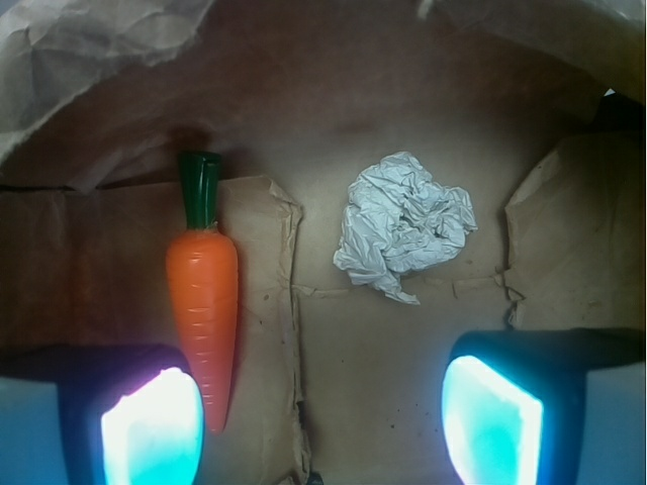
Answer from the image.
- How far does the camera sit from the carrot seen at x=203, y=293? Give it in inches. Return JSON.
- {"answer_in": 5.7}
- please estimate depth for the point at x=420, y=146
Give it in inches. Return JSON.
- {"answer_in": 6.5}
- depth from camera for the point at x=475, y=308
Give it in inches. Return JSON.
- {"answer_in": 6.7}
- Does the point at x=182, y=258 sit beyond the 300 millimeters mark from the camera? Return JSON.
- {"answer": false}
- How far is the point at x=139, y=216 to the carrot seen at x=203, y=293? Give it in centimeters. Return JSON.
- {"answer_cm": 5.8}
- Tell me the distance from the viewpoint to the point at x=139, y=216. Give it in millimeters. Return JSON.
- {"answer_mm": 167}
